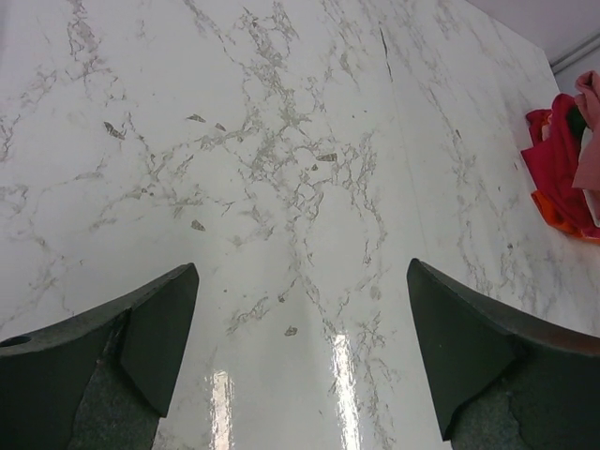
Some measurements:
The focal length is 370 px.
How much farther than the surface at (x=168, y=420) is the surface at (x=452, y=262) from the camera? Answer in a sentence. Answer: The surface at (x=452, y=262) is farther by 18.2 centimetres.
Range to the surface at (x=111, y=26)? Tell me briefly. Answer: Close to 28.2 centimetres.
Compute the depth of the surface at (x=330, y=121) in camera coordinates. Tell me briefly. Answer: 37.3 centimetres from the camera.
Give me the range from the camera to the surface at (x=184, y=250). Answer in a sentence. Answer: I'd estimate 25.5 centimetres.
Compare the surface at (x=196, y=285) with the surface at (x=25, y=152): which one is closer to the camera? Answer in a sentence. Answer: Pretty sure it's the surface at (x=196, y=285).
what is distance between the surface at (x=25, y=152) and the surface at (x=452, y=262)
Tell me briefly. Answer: Looks like 38.5 centimetres.
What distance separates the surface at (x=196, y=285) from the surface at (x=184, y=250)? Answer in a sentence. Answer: My estimate is 11.3 centimetres.
